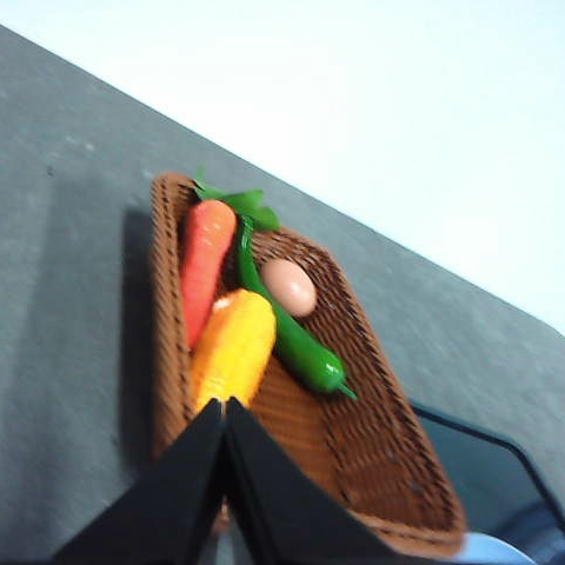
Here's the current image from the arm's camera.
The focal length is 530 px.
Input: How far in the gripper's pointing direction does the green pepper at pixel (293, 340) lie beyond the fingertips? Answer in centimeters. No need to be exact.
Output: 26 centimeters
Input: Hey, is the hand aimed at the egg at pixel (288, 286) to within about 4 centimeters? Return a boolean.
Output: false
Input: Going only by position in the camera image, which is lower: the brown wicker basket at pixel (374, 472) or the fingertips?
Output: the brown wicker basket at pixel (374, 472)
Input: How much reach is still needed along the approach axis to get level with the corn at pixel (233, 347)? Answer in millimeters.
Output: 181 millimeters
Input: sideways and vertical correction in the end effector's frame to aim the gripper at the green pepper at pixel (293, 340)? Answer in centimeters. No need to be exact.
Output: right: 5 centimeters; down: 11 centimeters
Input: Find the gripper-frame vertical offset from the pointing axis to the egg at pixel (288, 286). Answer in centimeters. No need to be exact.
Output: down: 9 centimeters
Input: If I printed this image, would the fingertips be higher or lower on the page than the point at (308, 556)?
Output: higher
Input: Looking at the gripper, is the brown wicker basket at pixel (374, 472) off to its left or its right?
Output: right
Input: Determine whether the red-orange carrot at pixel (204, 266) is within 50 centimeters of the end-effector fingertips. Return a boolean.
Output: true
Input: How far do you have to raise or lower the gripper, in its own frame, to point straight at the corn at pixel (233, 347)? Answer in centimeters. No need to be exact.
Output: down: 8 centimeters
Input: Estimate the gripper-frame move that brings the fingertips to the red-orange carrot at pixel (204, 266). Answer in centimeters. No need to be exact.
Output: left: 2 centimeters; down: 5 centimeters; forward: 26 centimeters
